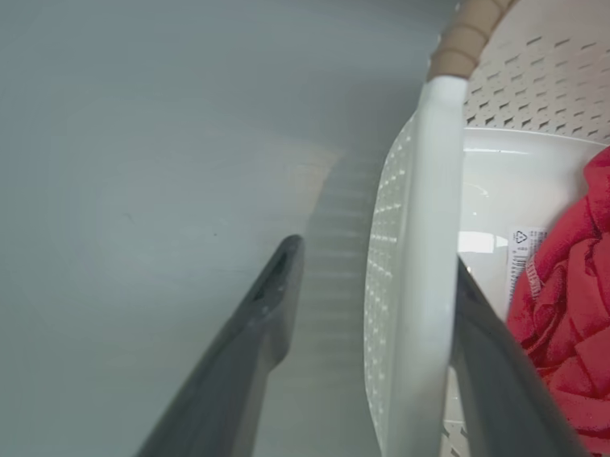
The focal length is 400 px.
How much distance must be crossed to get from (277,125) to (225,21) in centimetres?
6.5

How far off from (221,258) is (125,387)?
8.3cm

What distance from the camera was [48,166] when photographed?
0.708 ft

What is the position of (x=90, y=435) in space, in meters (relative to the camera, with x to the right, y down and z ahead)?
(-0.110, 0.108, 0.212)

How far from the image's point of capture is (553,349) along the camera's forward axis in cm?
18.9

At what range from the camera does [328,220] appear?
0.755 feet

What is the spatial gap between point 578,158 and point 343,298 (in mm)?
170

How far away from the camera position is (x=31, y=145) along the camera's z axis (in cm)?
21.5

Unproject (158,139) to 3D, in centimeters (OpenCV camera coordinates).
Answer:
(-7.7, -4.8, 22.3)

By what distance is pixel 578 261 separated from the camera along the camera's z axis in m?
0.197

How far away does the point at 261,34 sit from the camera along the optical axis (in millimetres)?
231

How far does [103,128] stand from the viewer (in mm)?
219

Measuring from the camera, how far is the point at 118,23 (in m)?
0.222

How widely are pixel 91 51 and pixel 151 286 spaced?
127 millimetres

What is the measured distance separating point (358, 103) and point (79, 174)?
15.6cm

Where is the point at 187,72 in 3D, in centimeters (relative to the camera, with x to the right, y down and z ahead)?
(-6.3, -8.5, 22.5)

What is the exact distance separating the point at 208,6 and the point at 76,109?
90 mm

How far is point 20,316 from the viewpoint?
212 millimetres
